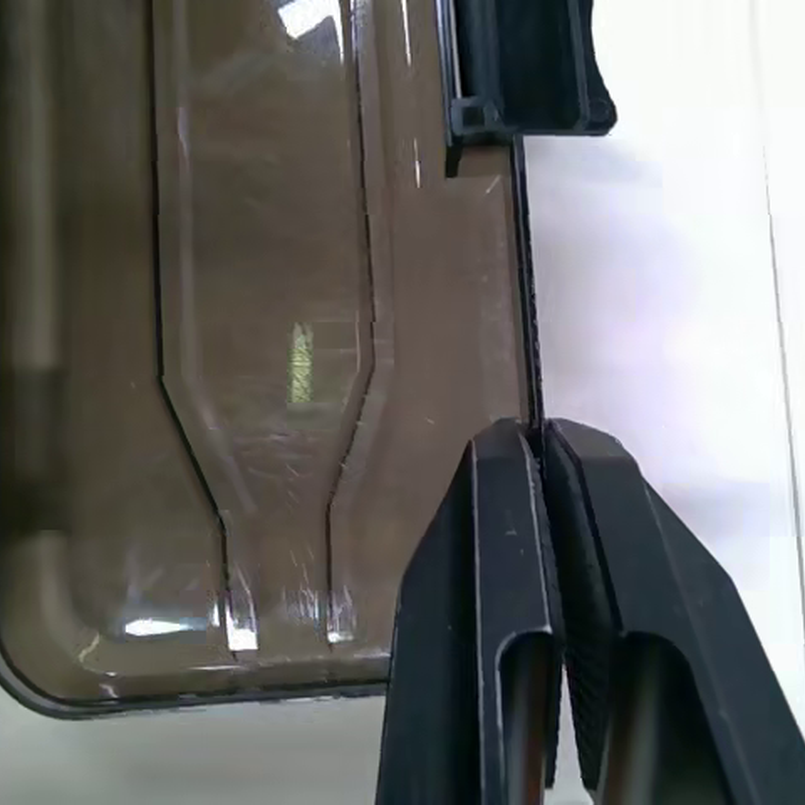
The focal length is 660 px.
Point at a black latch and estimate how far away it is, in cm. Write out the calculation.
Location: (490, 42)
Edge pixels: (445, 87), (600, 77)
Apparent size = sqrt((600 - 445)^2 + (87 - 77)^2) = 155 px
Actual size ≈ 2.6 cm
Depth = focal length * actual size / apparent size = 660 * 2.6 / 155 = 11.1 cm
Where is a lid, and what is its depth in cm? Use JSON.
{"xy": [240, 213], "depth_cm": 12.7}
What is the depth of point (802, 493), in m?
0.208
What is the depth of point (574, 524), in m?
0.069
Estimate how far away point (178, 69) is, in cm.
12.8
